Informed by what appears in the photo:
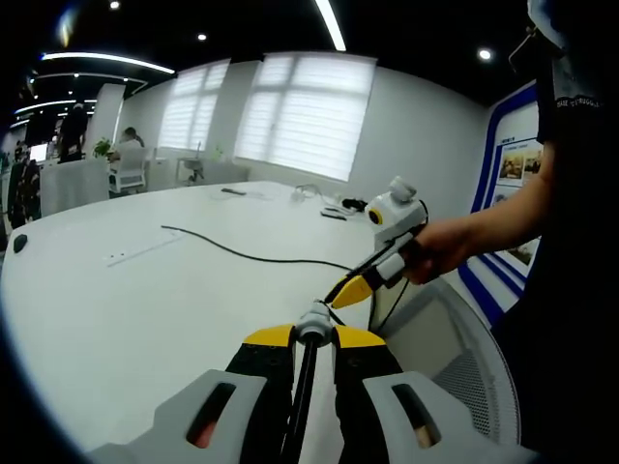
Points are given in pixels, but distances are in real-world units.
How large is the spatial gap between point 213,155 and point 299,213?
2.711 m

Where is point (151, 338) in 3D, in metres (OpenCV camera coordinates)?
(-0.252, 0.163, 0.214)

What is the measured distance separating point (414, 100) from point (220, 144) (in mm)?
2923

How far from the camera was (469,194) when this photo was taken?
5.846 ft

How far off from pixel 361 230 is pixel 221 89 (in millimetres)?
3440

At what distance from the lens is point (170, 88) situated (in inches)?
118.15

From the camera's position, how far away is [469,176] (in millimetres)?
1738

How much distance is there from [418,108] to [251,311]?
2536 mm

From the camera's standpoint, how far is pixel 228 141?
2811 mm

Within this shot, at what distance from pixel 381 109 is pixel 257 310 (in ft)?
8.002

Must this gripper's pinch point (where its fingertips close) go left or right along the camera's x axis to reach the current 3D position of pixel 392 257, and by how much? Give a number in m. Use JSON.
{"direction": "right", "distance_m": 0.093}

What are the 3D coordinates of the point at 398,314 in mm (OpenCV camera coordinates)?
(178, 165, 374)

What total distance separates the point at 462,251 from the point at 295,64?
3.143m

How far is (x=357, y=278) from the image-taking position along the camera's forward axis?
0.789 feet

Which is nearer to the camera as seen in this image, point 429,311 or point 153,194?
point 429,311

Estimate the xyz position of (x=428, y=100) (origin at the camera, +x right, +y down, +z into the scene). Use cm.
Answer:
(136.3, -157.9, 172.6)

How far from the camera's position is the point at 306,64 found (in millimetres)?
2114

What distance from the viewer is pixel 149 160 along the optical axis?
7.675 feet

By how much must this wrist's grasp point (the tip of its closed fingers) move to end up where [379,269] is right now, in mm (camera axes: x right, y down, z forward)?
(78, -17, 121)

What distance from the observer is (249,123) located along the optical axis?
2608 millimetres

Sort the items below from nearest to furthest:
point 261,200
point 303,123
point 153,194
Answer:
point 153,194 < point 261,200 < point 303,123

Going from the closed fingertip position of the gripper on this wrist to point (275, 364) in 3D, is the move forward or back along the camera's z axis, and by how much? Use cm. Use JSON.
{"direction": "back", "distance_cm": 4.4}

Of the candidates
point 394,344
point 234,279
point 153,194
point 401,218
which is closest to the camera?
point 401,218

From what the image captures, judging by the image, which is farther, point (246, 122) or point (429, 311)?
point (246, 122)

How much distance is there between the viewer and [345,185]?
2.350 meters

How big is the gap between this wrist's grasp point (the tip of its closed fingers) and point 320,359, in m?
0.227

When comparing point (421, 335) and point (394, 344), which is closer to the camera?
point (421, 335)
